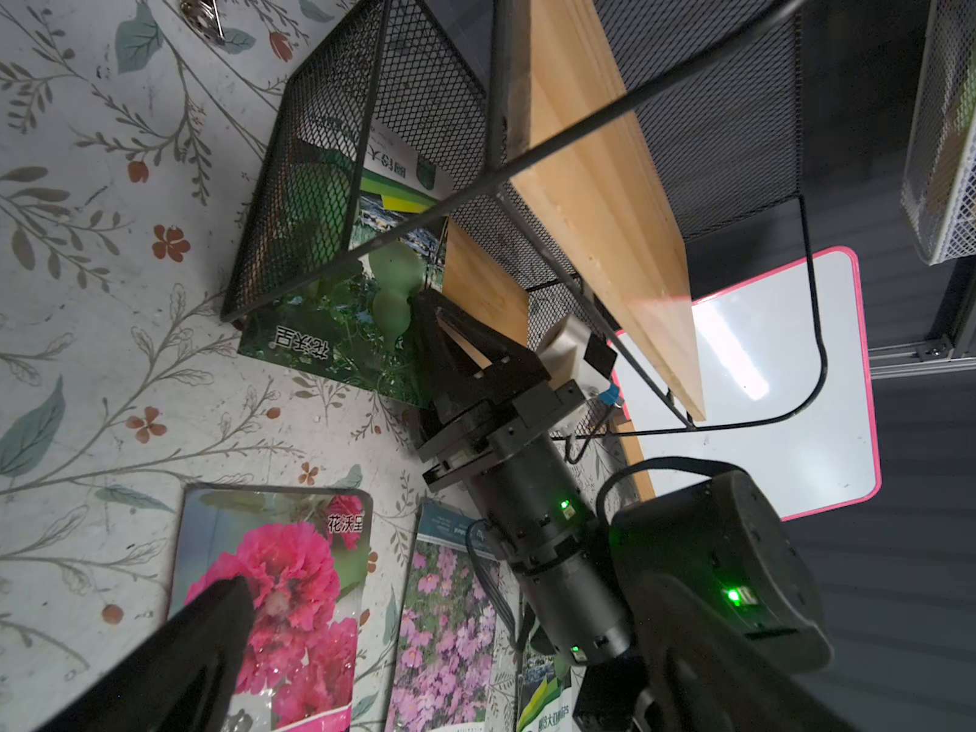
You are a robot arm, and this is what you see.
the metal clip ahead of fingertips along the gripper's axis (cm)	21
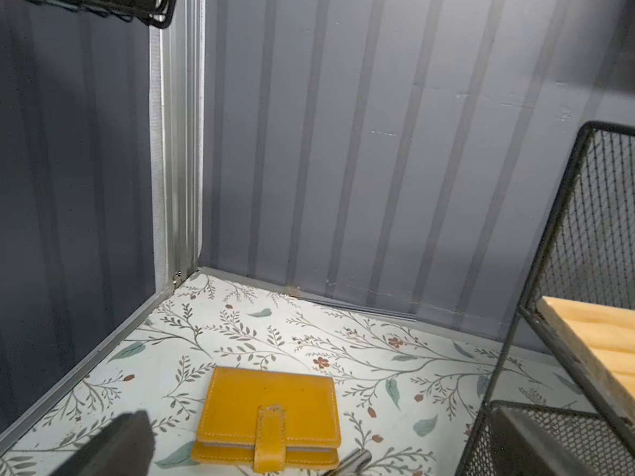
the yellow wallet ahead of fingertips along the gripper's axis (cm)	11
